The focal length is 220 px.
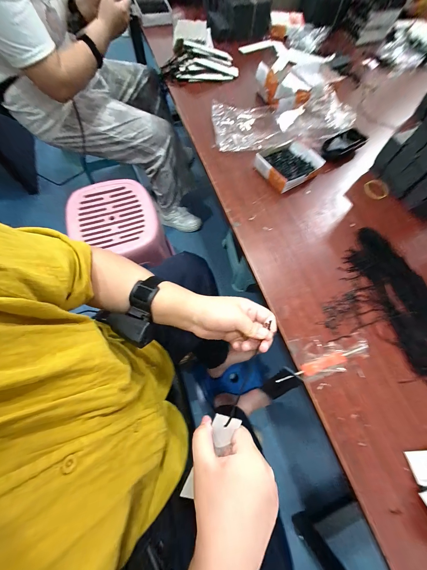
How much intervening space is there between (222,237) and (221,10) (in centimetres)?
83.2

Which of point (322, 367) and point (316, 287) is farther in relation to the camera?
point (316, 287)

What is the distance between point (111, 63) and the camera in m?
0.944

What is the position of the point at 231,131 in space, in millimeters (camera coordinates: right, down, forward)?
(42, -359, 507)

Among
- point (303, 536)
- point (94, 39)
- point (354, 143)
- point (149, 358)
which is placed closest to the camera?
point (149, 358)

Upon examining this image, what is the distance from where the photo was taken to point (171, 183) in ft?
3.324

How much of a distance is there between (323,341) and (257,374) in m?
0.517

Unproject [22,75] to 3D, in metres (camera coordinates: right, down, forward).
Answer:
(-0.532, -0.583, 0.603)

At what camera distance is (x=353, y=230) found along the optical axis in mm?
426

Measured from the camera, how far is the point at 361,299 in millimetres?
363

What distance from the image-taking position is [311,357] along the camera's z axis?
32.0 cm

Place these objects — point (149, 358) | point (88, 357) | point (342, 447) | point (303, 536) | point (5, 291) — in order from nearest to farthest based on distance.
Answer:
point (5, 291) → point (88, 357) → point (342, 447) → point (149, 358) → point (303, 536)

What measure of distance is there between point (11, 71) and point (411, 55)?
47.37 inches

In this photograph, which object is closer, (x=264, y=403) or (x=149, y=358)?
(x=149, y=358)

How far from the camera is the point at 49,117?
0.733 metres

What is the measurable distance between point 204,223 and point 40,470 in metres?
1.191

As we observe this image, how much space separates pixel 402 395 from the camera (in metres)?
0.308

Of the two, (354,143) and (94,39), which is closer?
(354,143)

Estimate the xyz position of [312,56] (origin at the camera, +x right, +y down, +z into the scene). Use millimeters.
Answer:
(328, -756, 715)

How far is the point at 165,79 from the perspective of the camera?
0.629 metres

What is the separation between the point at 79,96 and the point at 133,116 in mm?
172

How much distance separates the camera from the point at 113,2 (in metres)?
0.627

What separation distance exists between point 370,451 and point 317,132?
608 millimetres
